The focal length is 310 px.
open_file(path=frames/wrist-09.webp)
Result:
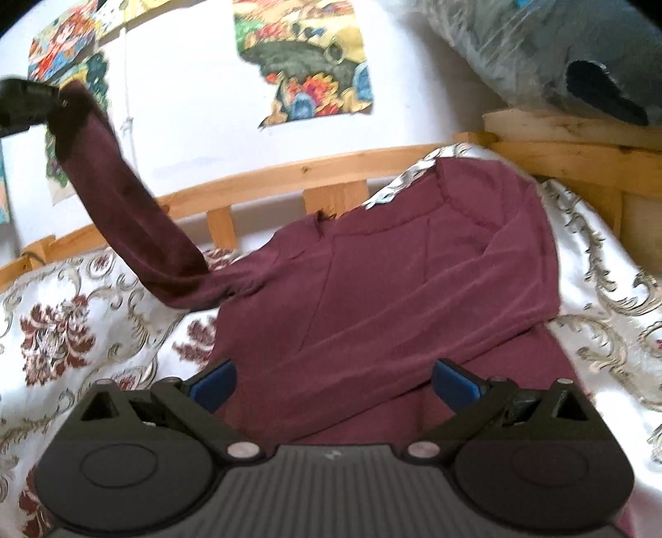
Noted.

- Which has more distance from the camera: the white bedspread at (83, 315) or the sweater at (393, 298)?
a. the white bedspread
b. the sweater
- a
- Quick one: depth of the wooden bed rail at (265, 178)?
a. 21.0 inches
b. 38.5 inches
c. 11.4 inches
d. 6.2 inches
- a
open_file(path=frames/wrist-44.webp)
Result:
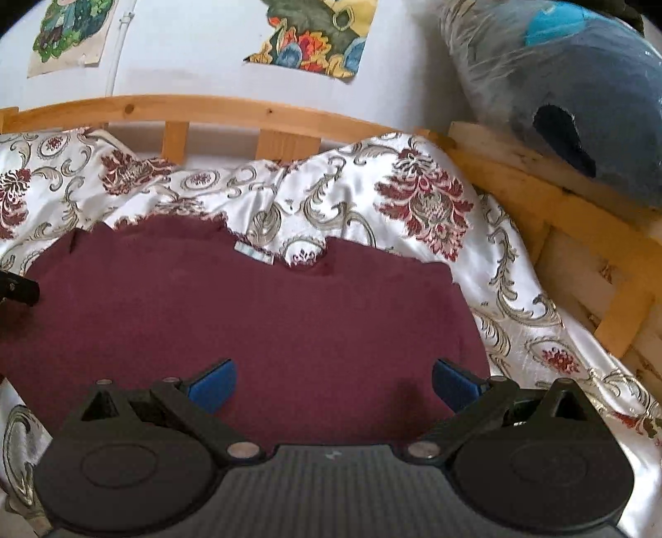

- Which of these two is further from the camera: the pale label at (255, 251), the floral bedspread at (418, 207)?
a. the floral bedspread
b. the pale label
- a
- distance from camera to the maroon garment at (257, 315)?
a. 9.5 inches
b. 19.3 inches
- a
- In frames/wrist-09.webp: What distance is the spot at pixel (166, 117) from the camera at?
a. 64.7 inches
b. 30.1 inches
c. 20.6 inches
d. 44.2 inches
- c
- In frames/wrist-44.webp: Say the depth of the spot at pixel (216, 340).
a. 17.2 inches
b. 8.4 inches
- b
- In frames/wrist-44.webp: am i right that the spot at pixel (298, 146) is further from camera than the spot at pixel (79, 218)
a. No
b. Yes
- b
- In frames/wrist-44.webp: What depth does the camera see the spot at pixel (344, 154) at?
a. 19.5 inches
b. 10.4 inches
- a
